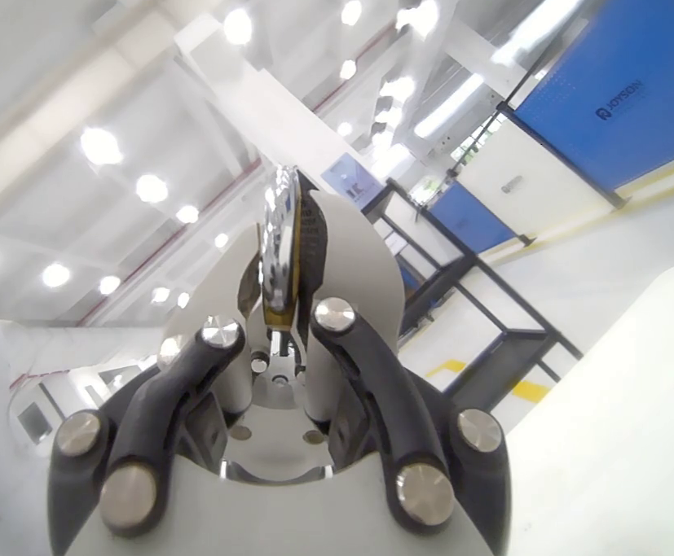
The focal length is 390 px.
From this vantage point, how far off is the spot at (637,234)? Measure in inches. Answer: 93.3 in, roughly.
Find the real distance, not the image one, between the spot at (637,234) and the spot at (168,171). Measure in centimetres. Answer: That's roughly 387.2 cm.
